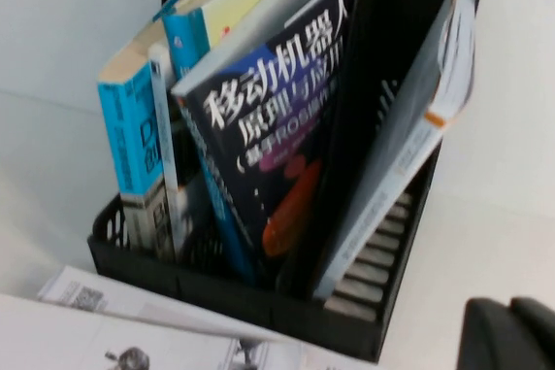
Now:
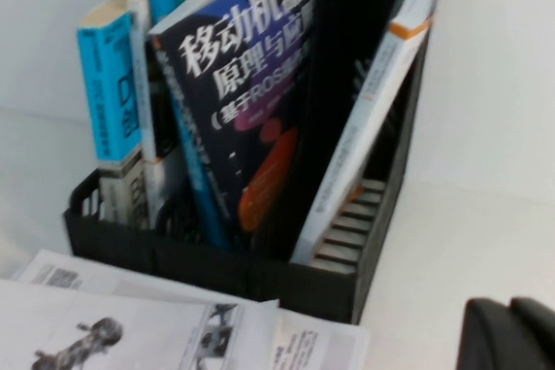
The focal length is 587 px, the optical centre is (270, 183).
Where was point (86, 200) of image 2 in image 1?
[110, 222]
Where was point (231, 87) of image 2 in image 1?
[255, 133]
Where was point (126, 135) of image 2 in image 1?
[149, 170]
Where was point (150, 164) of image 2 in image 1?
[173, 192]
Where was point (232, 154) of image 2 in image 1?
[256, 191]
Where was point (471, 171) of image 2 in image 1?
[498, 188]
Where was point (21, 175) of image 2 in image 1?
[42, 170]
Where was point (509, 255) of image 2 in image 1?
[532, 284]
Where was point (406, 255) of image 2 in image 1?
[426, 280]
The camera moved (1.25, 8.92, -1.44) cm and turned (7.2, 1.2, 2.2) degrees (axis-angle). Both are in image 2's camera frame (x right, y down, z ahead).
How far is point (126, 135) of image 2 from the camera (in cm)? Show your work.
Same point in image 1: (149, 170)
Lens distortion: small
With the camera's turn undone = (149, 170) rotated by (-7.2, -1.2, -2.2) degrees = (136, 249)
Disparity in y = 249 − 135 = 114 px
Pixels from centre = 249 − 183 = 66 px
Depth = (focal length × move down − pixels from centre × move ahead) / disparity = (587 × 8.92 − 66 × (-1.44)) / 114 = (5236.04 − (-95.04)) / 114 = 5331.08 / 114 = 46.8 cm
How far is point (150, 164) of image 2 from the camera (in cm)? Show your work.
Same point in image 1: (173, 192)
Lens distortion: small
With the camera's turn undone = (173, 192) rotated by (-7.2, -1.2, -2.2) degrees = (161, 271)
Disparity in y = 271 − 164 = 107 px
Pixels from centre = 271 − 183 = 88 px
Depth = (focal length × move down − pixels from centre × move ahead) / disparity = (587 × 8.92 − 88 × (-1.44)) / 107 = (5236.04 − (-126.72)) / 107 = 5362.76 / 107 = 50.1 cm
